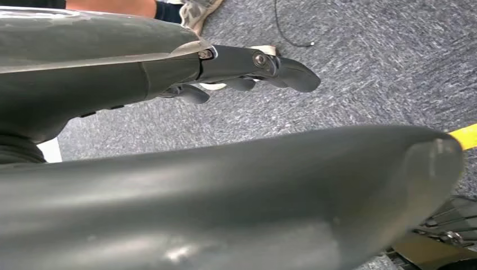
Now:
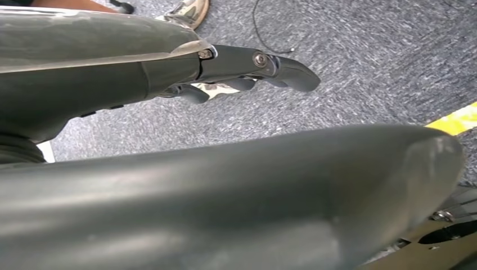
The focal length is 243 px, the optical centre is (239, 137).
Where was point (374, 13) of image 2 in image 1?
[406, 10]
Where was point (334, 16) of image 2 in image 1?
[362, 11]
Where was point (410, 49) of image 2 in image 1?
[439, 53]
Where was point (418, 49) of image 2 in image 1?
[447, 53]
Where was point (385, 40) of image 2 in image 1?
[413, 42]
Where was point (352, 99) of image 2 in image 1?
[368, 101]
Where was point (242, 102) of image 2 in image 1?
[253, 95]
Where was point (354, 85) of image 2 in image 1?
[372, 87]
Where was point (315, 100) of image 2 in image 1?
[329, 99]
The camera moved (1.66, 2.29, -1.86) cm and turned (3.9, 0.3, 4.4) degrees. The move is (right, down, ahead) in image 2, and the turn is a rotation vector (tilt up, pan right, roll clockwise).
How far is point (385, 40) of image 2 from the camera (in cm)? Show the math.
Match in image 1: (413, 42)
Lens distortion: small
Without the rotation = (413, 42) rotated by (-3.9, -0.3, -4.4) degrees = (400, 48)
Shift in x = 400 - 385 = 15 px
Pixels from centre = 400 - 239 = 161 px
Depth = (focal length × move right - pixels from centre × move ahead) / shift = (243 × 1.66 - 161 × (-1.86)) / 15 = (403.38 - (-299.46)) / 15 = 702.84 / 15 = 46.9 cm
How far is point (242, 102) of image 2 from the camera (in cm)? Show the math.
Match in image 1: (253, 95)
Lens distortion: small
Without the rotation = (253, 95) rotated by (-3.9, -0.3, -4.4) degrees = (249, 111)
Shift in y = 111 - 102 = 9 px, too small to triangulate
Depth by eye ≈ 63.3 cm
